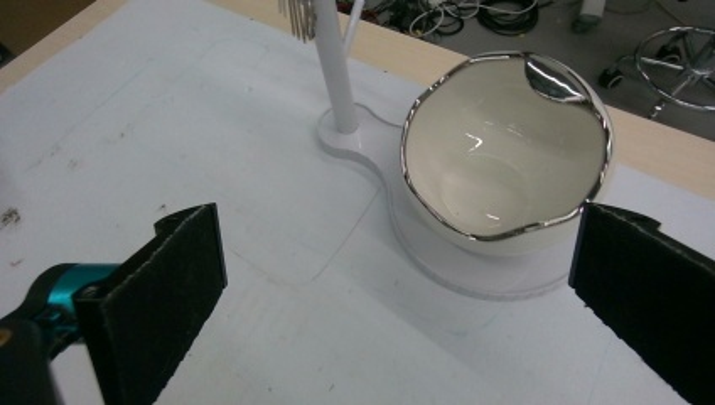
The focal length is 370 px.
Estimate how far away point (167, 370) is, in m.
0.068
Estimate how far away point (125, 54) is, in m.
0.453
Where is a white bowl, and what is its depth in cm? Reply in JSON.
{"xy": [508, 145], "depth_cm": 28.7}
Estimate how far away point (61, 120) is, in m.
0.409
